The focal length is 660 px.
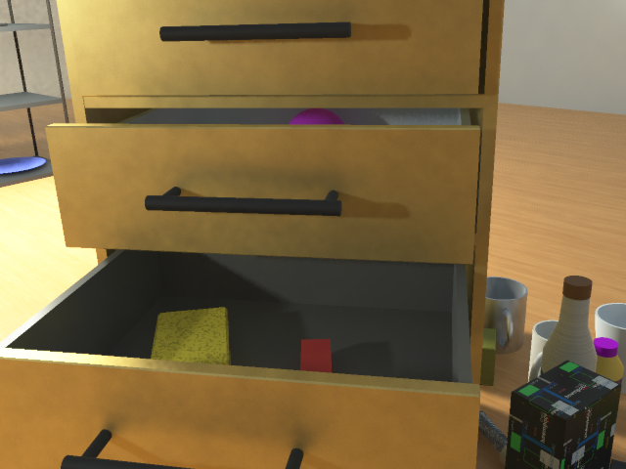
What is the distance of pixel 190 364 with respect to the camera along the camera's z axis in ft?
1.286

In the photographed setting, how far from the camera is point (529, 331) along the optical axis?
1105 millimetres

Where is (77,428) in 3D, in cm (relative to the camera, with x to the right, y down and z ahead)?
(-14.8, 12.2, 41.6)

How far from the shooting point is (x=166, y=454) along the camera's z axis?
1.342 ft

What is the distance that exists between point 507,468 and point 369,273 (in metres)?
0.259

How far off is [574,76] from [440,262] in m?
2.791

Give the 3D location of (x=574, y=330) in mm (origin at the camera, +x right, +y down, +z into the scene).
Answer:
(296, 109, 748)

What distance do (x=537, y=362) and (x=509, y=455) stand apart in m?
0.190

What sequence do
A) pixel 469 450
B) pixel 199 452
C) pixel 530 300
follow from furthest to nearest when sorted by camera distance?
pixel 530 300
pixel 199 452
pixel 469 450

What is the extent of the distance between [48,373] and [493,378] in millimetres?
703

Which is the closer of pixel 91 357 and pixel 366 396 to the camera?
pixel 366 396

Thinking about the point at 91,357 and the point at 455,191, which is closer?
the point at 91,357

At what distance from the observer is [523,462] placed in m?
0.676

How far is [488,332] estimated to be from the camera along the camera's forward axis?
0.982m

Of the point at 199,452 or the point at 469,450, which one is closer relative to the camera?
the point at 469,450

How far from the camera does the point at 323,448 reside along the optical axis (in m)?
0.385

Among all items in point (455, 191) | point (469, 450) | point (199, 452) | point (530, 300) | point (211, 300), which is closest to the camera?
point (469, 450)

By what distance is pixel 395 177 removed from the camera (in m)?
0.472

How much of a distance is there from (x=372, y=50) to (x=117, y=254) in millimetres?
299

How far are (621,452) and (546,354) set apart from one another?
0.174 m

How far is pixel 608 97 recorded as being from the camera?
9.446ft

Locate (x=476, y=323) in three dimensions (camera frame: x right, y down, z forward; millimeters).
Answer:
(143, 78, 576)

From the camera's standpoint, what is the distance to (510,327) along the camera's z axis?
38.84 inches
